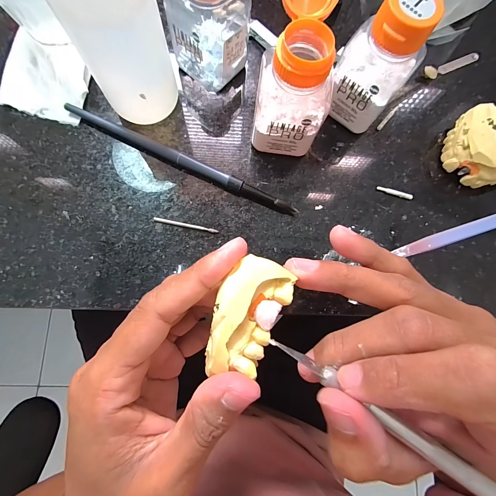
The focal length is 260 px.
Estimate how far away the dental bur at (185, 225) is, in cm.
17.3
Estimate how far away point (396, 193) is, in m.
0.19
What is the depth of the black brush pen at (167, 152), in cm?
17.8
